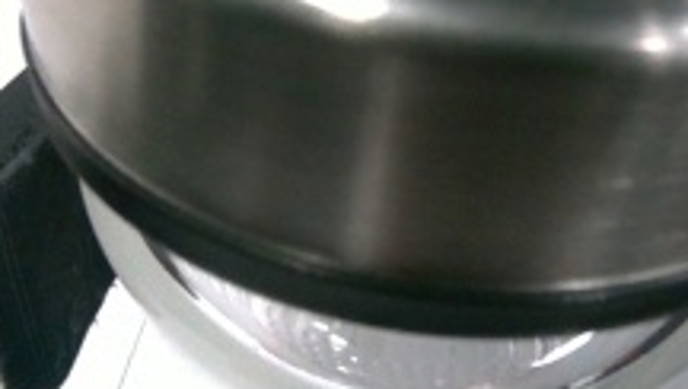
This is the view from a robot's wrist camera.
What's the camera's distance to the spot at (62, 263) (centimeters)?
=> 8.3 centimeters.
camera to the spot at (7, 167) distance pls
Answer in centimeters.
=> 7.3 centimeters.
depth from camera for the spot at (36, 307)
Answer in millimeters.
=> 79 millimeters.
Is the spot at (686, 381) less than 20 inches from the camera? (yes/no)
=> Yes.
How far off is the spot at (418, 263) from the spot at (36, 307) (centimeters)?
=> 4.9 centimeters.
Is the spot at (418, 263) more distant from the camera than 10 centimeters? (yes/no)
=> No.
